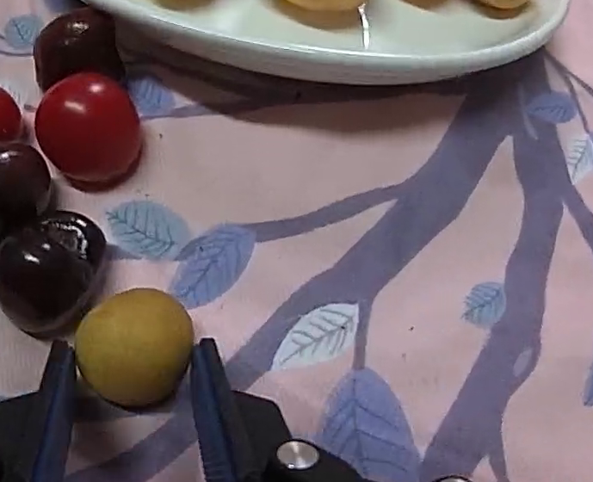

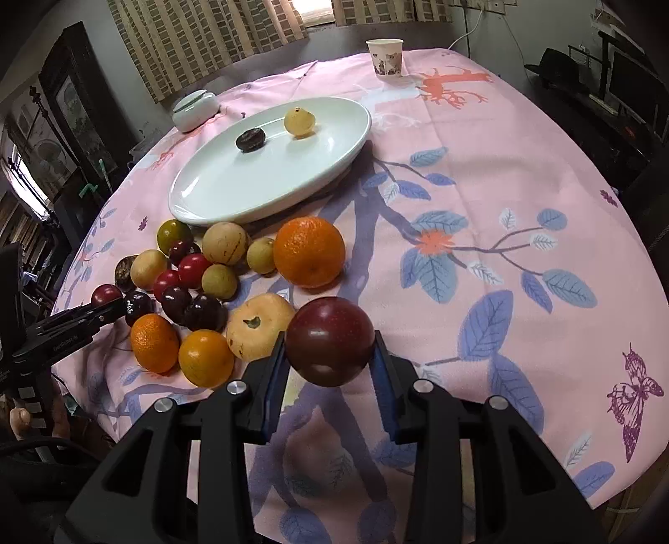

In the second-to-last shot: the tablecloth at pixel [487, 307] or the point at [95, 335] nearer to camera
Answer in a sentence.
In the comparison between the tablecloth at pixel [487, 307] and the point at [95, 335], the closer to the camera is the point at [95, 335].
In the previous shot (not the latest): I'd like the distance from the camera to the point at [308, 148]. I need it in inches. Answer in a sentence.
The image puts the point at [308, 148] at a depth of 6.5 inches.
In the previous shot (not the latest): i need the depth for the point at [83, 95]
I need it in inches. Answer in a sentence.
The camera is separated from the point at [83, 95] by 5.2 inches.
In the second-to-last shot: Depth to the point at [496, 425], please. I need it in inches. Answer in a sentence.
The camera is separated from the point at [496, 425] by 5.3 inches.
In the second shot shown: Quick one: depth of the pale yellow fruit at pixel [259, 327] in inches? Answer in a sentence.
The estimated depth of the pale yellow fruit at pixel [259, 327] from the camera is 5.4 inches.
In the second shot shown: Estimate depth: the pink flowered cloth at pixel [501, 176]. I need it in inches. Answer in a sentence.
From the look of it, the pink flowered cloth at pixel [501, 176] is 7.2 inches from the camera.
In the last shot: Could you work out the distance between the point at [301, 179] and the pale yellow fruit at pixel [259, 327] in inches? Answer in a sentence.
As the crow flies, the point at [301, 179] to the pale yellow fruit at pixel [259, 327] is 6.3 inches.
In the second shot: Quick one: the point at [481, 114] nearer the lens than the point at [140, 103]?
Yes
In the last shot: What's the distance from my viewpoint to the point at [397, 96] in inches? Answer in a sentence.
Relative to the camera, the point at [397, 96] sits at a depth of 12.4 inches.
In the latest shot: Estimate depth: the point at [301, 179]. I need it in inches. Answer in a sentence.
The point at [301, 179] lies at roughly 9.5 inches from the camera.
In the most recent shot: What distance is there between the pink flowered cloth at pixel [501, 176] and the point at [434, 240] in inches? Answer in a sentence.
From the pink flowered cloth at pixel [501, 176] to the point at [434, 240] it is 4.2 inches.
